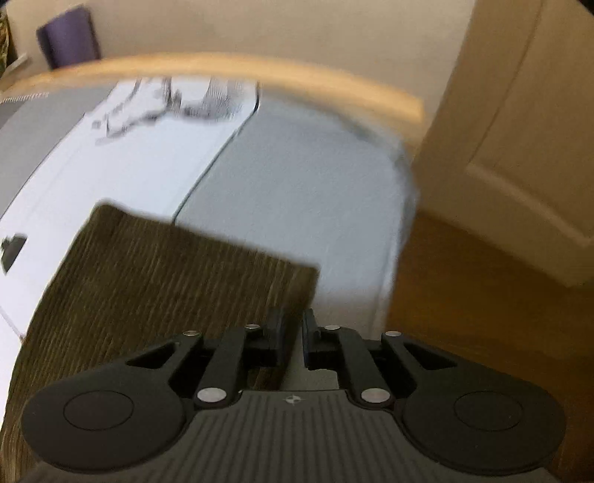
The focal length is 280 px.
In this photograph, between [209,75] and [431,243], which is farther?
[431,243]

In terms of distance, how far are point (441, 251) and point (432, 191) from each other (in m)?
0.195

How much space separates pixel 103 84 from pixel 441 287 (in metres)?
1.027

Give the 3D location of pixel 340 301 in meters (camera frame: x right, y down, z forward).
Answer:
(0.036, 0.038, 0.204)

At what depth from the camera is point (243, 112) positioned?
1.074ft

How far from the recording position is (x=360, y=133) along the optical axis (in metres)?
0.308

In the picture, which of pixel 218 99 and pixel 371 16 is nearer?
pixel 218 99

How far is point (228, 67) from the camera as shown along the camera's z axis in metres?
0.335

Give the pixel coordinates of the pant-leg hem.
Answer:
(208, 242)

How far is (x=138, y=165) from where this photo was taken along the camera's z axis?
27.8 cm

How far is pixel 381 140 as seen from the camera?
0.303 m

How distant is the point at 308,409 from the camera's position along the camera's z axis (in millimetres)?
53

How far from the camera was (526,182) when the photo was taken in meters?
0.571

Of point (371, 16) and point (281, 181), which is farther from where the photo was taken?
point (371, 16)

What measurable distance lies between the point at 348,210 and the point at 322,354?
0.177m

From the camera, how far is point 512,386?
0.048m

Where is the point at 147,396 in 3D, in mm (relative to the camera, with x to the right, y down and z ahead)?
(-34, 34, 52)

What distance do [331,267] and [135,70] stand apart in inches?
19.89
